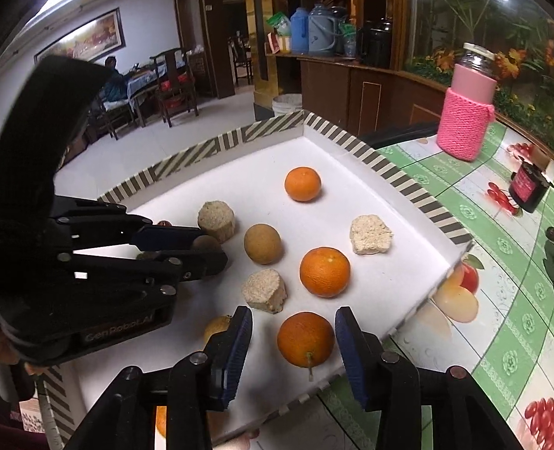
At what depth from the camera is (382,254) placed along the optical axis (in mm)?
168

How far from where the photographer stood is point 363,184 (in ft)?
0.716

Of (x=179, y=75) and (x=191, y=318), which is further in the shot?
(x=179, y=75)

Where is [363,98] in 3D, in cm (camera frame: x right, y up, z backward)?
(46.6, 72.9, -114.7)

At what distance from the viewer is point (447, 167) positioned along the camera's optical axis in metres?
0.263

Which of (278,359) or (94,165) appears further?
(94,165)

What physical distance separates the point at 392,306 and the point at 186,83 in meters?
3.141

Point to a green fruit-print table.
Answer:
[518,325]

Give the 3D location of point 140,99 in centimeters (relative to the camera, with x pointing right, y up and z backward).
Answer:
(-195.2, 183.8, -266.7)

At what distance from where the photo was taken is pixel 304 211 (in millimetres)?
201

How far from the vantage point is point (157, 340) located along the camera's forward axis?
134 mm

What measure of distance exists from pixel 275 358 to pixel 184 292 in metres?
0.080

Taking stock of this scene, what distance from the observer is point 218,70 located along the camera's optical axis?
9.698ft

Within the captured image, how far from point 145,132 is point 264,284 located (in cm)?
337.5

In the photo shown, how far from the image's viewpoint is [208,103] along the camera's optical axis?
3.094 meters

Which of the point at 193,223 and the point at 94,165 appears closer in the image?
the point at 193,223

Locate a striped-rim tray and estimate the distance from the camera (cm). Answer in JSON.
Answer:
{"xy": [414, 193], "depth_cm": 17.3}

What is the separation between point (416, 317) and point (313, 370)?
0.266 feet

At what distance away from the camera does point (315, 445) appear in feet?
0.289
